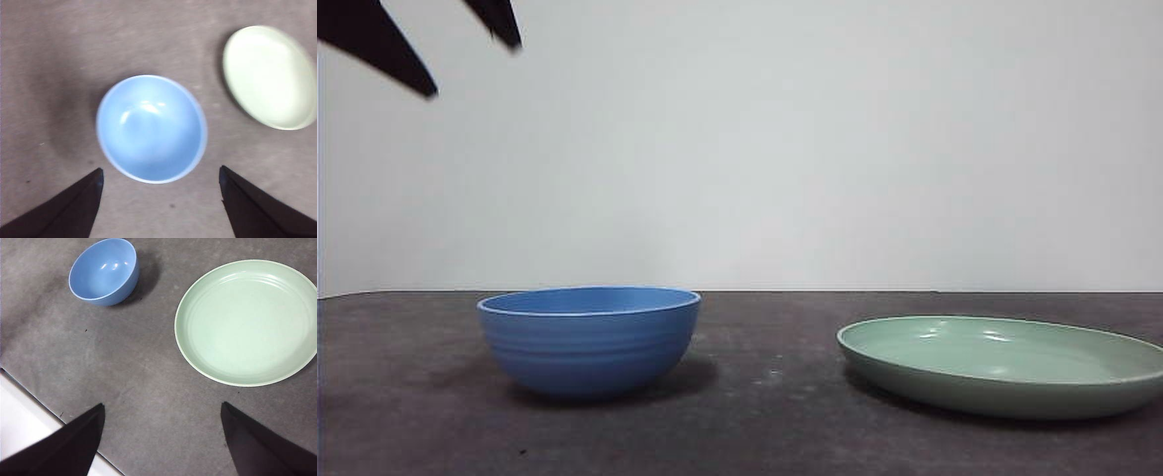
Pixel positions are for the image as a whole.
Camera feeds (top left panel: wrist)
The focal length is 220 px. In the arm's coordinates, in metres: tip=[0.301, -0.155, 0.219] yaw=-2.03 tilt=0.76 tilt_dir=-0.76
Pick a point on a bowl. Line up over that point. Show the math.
Bowl: pixel (152, 129)
Going straight down, the gripper lands at: (124, 192)
Offset right in the image: about 0.032 m
Offset up in the image: about 0.084 m
Image right, in the arm's axes = (cos(yaw), sin(yaw)) = (cos(-2.03), sin(-2.03)) = (-0.443, -0.896)
Image up, in the arm's axes = (-sin(yaw), cos(yaw)) = (0.896, -0.443)
Move = offset right * image right + offset up * image up = 0.032 * (-0.443, -0.896) + 0.084 * (0.896, -0.443) = (0.061, -0.066) m
Goal = tip + move = (0.301, -0.155) + (0.061, -0.066) = (0.362, -0.221) m
Distance to move = sqrt(0.061^2 + (-0.066)^2) = 0.090 m
Lined up to begin with (within 0.02 m)? 0.090 >= 0.02, so no
